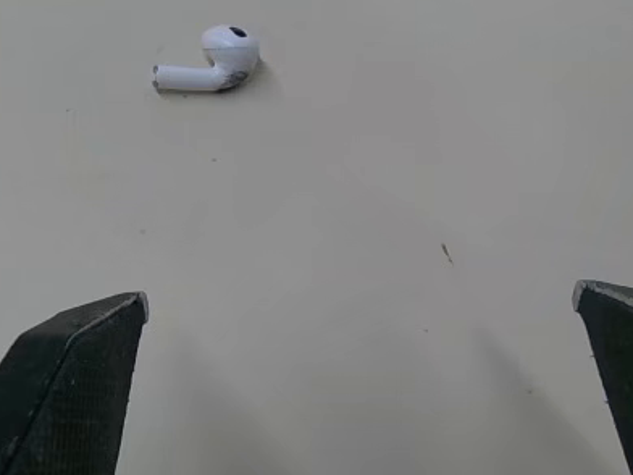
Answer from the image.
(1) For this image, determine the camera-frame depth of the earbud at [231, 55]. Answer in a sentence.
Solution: That's 17.3 cm.
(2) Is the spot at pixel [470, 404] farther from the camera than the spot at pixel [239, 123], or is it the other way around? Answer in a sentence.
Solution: The spot at pixel [239, 123] is further.
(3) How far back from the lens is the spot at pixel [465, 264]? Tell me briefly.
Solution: 15.8 cm or so.
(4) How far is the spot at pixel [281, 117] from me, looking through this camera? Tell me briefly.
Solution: Roughly 17.2 cm.
